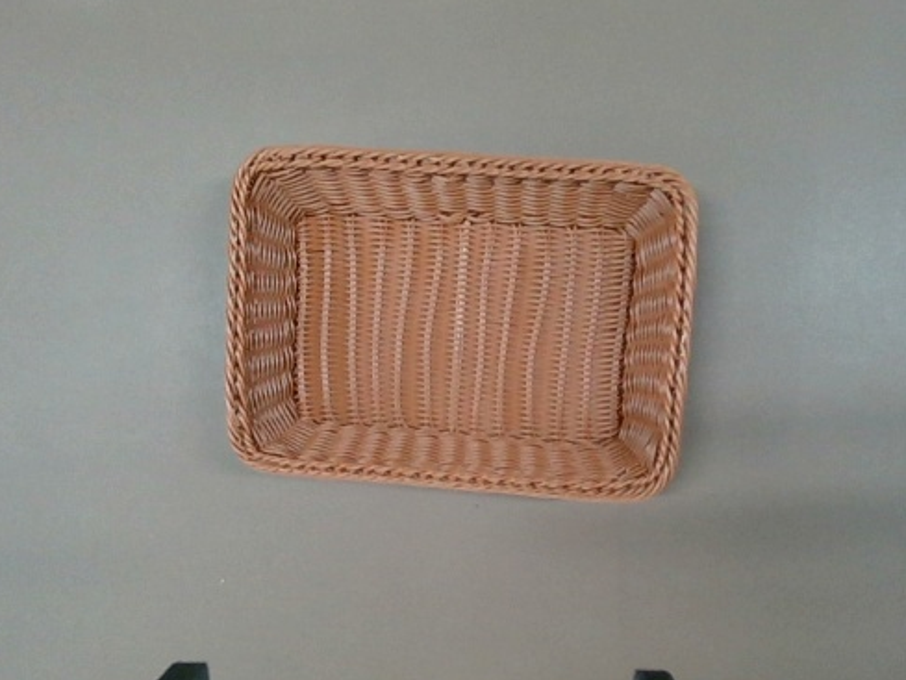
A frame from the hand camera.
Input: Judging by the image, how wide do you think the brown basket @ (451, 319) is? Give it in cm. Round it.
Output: Approx. 24 centimetres.
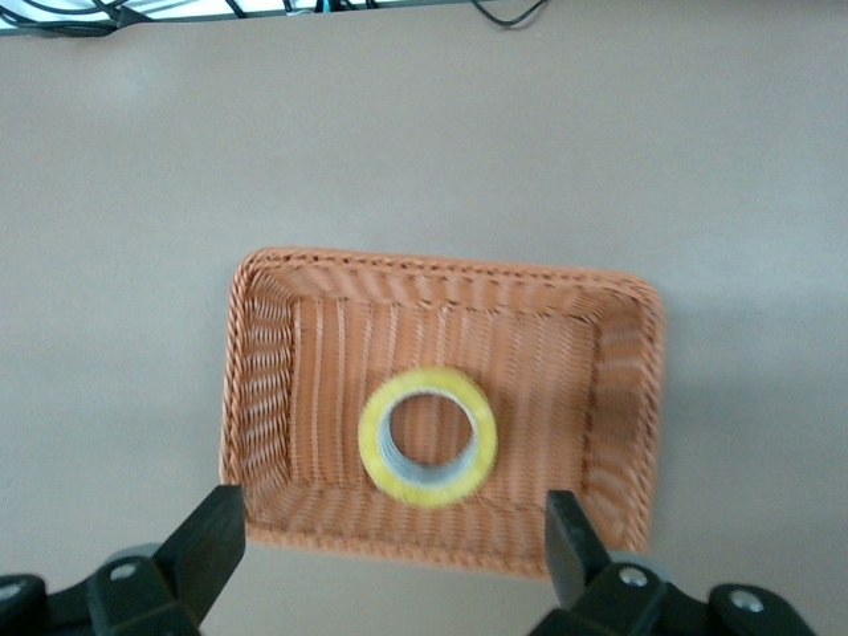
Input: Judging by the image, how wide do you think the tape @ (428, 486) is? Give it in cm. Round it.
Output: Approx. 11 centimetres.
